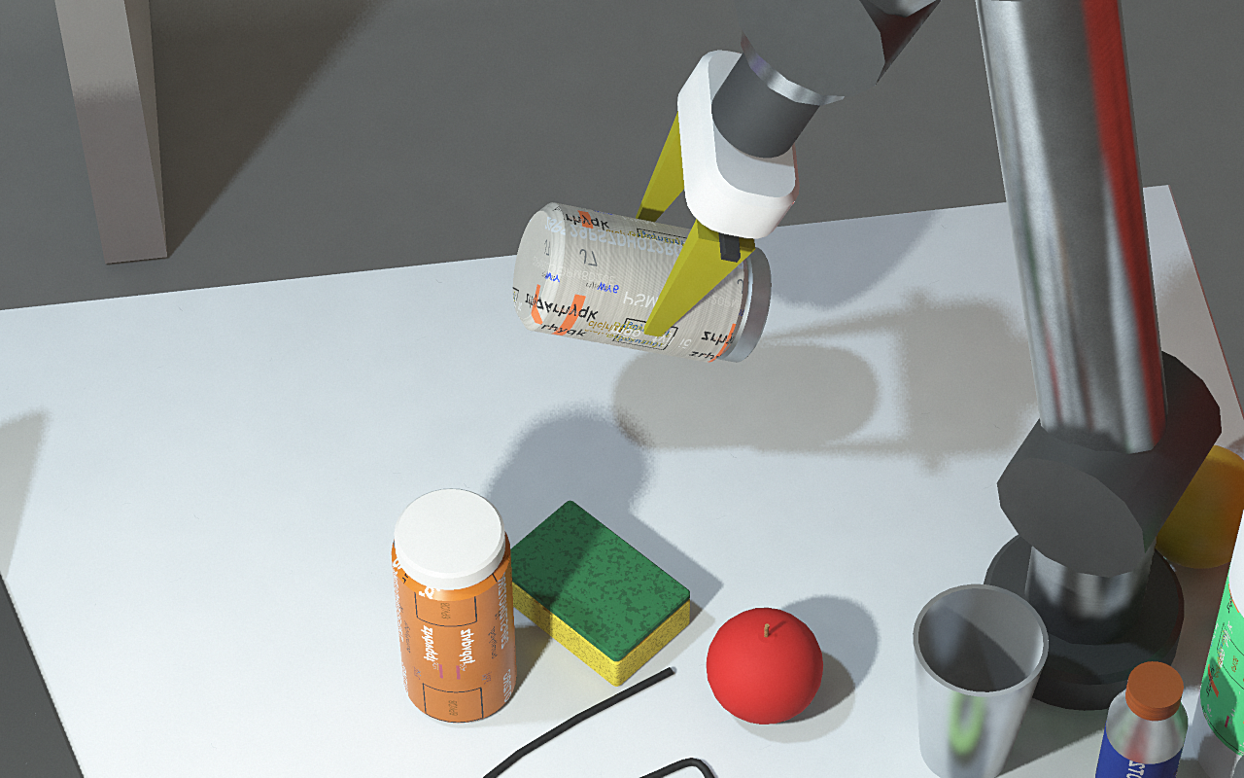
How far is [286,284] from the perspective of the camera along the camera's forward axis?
2.132 meters

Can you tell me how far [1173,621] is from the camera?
1.927m

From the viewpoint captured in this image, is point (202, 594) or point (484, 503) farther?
point (202, 594)

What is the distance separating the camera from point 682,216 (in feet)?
10.113

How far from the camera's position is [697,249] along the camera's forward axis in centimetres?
184.8

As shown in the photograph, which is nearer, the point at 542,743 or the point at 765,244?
the point at 542,743

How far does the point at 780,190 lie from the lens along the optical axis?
1.820 metres

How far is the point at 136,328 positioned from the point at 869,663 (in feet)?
1.701

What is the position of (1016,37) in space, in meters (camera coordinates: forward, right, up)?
(1.588, 0.188, 0.167)

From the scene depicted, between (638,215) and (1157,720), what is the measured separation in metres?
0.429

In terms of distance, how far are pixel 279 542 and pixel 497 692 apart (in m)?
0.184

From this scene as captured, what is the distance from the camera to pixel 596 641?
1.922 m

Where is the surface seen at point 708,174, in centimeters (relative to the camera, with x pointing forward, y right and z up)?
(181.2, 4.7, 11.6)

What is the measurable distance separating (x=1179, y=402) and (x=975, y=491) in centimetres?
24.2

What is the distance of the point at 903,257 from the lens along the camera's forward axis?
2144 millimetres

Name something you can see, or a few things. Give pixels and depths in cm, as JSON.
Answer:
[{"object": "cup", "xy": [978, 658], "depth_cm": 189.4}, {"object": "ball", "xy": [1206, 514], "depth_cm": 193.9}]

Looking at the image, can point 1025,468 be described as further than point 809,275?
No

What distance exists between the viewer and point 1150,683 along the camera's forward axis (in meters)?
1.808
